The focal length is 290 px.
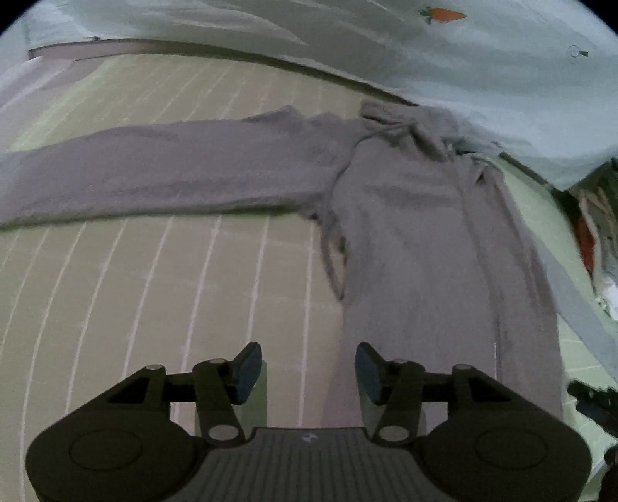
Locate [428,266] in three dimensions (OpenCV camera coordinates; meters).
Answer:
(0.105, -0.011, 0.244)

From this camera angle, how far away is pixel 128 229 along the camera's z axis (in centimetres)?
18.8

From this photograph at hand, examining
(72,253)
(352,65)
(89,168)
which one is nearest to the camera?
(72,253)

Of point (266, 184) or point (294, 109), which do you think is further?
point (294, 109)

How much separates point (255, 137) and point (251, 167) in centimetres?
5.2

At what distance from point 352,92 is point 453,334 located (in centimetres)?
41.5

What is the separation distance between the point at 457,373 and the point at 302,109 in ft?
1.193

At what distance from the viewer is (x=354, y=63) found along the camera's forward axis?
1.228 feet

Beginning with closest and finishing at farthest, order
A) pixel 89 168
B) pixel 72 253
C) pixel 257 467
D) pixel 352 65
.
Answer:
pixel 257 467, pixel 72 253, pixel 89 168, pixel 352 65

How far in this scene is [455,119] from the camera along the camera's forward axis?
41.1 centimetres

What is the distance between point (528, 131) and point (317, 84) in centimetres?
42.5

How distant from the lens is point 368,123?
1.115 feet

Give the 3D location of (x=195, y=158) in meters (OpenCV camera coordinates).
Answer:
(-0.109, -0.113, 0.239)

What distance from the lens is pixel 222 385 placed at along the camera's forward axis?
0.083 meters

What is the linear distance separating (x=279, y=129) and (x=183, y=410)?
292 mm

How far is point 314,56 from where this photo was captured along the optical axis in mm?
371

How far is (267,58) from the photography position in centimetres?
38.6

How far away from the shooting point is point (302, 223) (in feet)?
0.775

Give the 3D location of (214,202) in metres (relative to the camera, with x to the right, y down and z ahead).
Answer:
(-0.079, -0.062, 0.221)

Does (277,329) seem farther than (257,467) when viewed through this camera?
Yes

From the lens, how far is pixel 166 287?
178 mm

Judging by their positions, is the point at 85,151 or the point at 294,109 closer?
the point at 85,151

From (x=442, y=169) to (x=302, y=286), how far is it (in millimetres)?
265
